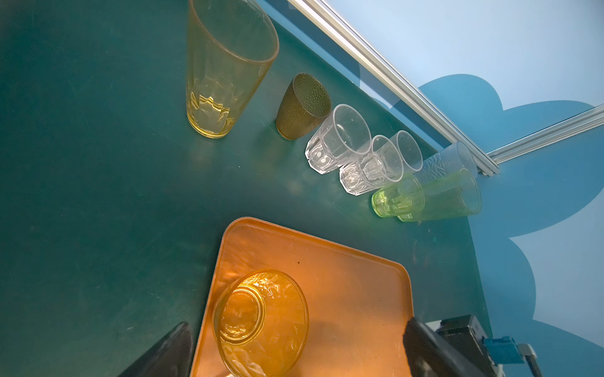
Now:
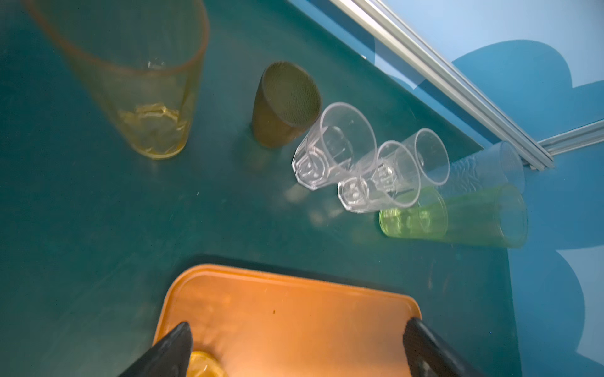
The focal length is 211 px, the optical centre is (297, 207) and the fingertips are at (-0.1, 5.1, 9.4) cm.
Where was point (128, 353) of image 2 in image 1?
[193, 280]
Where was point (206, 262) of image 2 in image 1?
[249, 216]
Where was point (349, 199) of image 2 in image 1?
[349, 183]
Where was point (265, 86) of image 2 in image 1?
[294, 87]
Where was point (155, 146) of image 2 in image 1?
[208, 127]
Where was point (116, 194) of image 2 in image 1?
[181, 159]
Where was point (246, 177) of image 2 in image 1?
[272, 159]
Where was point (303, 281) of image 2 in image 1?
[319, 240]
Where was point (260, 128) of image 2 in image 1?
[285, 120]
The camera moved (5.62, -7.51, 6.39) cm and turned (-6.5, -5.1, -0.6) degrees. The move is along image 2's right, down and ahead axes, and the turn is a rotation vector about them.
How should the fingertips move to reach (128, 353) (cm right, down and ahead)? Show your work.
Match in image 1: (193, 280)
Lens distortion: small
With the camera's turn undone = (193, 280) rotated by (6.5, 5.1, 0.6) degrees = (218, 251)
Disparity in y = 251 − 353 = -102 px
Pixels from centre = 251 − 207 = 44 px
Depth = (focal length × move down − pixels from centre × move ahead) ÷ disparity = (211 × (-7.51) − 44 × 6.39) ÷ (-102) = (-1584.61 − 281.16) ÷ (-102) = -1865.77 ÷ (-102) = 18.3 cm
Right of the camera ≈ -14.7 cm
Down from the camera ≈ 11.8 cm
Offset = (right, down, depth) − fingertips = (-14.7, 11.8, 18.3) − (-0.1, 5.1, 9.4) = (-14.6, 6.7, 8.9) cm
Is that point where the fingertips would close? no
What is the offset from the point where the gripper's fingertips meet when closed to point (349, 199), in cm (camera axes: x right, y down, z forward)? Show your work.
Match in image 1: (349, 183)
Lens distortion: small
With the camera's turn undone = (349, 183) rotated by (6.5, 5.1, 0.6) degrees = (371, 158)
Disparity in y = 158 − 199 = -41 px
Pixels from centre = 158 − 207 = -49 px
Depth = (focal length × move down − pixels from centre × move ahead) ÷ disparity = (211 × (-7.51) − (-49) × 6.39) ÷ (-41) = (-1584.61 − (-313.11)) ÷ (-41) = -1271.5 ÷ (-41) = 31.0 cm
Right of the camera ≈ 7.7 cm
Down from the camera ≈ -1.0 cm
Offset = (right, down, depth) − fingertips = (7.7, -1.0, 31.0) − (-0.1, 5.1, 9.4) = (7.8, -6.1, 21.6) cm
Is that point where the fingertips would close? no
